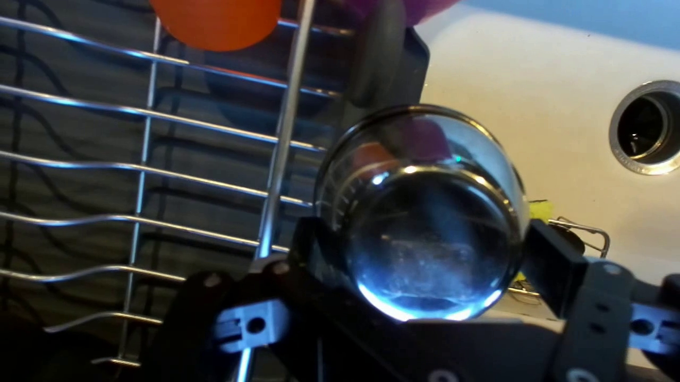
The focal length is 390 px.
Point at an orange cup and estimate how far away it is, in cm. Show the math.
Location: (218, 25)
Opposite edges: (163, 25), (275, 25)
Size in the image = 275 - 163 = 112 px
True size ≈ 5.0 cm
Depth = focal length * true size / size in the image = 390 * 5.0 / 112 = 17.4 cm
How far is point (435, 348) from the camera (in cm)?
7.7
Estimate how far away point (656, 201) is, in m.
0.49
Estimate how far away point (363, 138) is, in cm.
15.4
